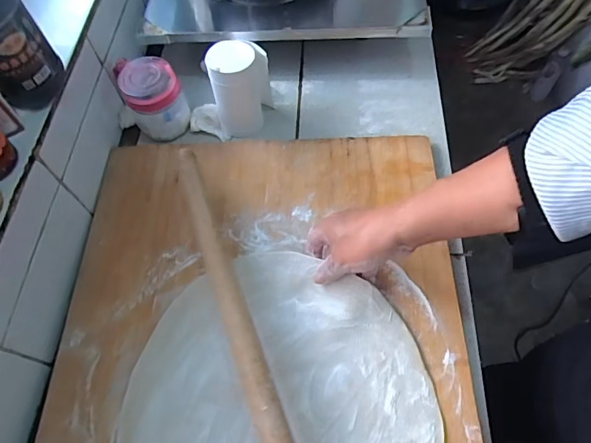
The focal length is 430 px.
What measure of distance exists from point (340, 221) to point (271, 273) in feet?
0.404

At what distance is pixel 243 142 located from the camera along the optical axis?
0.638m

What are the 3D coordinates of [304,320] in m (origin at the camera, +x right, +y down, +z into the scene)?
(0.011, 0.114, 0.501)

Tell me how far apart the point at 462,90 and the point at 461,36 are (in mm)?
345

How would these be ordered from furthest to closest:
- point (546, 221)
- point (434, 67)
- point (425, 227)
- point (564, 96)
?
point (564, 96)
point (434, 67)
point (425, 227)
point (546, 221)

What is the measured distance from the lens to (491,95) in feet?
5.433

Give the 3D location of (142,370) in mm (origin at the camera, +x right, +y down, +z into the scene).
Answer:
(-168, 165, 479)

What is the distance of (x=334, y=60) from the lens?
2.415 feet

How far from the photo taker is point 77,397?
479 millimetres

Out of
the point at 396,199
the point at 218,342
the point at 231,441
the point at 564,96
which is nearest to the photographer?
the point at 231,441

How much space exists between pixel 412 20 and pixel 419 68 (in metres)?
0.103

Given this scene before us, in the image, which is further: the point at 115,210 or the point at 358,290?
the point at 115,210

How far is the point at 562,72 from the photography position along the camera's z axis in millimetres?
1489

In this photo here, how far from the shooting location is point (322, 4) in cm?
66.4

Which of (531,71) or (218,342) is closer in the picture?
(218,342)

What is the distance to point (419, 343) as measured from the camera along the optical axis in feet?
1.611

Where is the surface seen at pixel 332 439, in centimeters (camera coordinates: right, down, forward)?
(3.8, 22.2, 44.2)

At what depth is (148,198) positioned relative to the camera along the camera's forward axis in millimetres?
594

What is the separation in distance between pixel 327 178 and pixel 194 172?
17.7cm

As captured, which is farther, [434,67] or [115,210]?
[434,67]

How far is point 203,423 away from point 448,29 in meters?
1.862

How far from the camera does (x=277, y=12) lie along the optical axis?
2.167 ft
